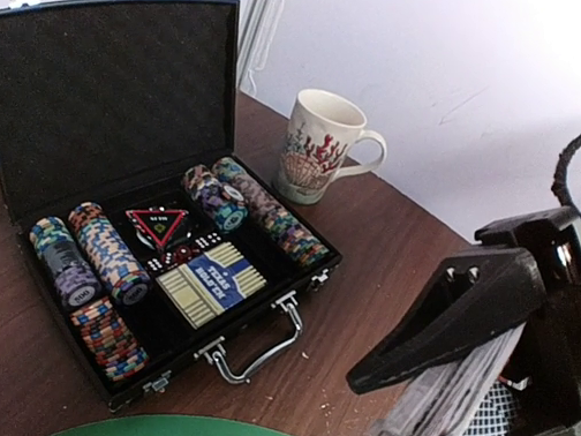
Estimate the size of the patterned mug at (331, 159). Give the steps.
Actual span ≈ 13.2 cm
Opposite edges: (323, 194), (347, 101)
Apparent span = √((347 - 323)² + (194 - 101)²) = 96 px
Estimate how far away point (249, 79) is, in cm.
76.2
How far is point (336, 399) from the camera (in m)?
0.36
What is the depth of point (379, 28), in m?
0.57
